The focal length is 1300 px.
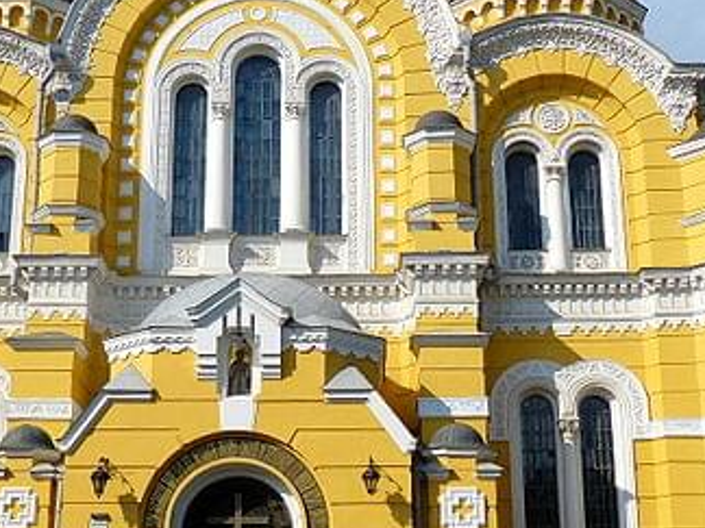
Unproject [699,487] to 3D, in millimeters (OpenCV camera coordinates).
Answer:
(6795, 4391, 25783)

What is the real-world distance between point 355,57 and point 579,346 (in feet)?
26.2

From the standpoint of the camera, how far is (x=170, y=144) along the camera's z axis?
28143 mm

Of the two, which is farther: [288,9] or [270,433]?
[288,9]

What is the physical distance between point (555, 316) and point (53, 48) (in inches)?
480

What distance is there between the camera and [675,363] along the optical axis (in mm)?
26480

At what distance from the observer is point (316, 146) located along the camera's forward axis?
92.9 feet

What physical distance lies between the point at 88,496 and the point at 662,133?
570 inches

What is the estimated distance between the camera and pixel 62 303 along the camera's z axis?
25641 millimetres

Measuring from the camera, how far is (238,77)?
2874 centimetres

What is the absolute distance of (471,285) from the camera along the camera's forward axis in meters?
25.6

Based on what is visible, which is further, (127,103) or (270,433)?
(127,103)

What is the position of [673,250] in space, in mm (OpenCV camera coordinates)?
(6654, -279, 27258)

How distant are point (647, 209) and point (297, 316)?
8.46 meters

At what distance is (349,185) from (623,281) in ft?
19.9

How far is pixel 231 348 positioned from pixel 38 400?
4.66 meters

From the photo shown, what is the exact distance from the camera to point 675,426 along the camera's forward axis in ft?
85.7

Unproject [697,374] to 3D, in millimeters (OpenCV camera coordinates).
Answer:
(6918, 2224, 26404)

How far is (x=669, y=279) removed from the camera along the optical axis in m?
26.8

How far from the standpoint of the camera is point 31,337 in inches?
995
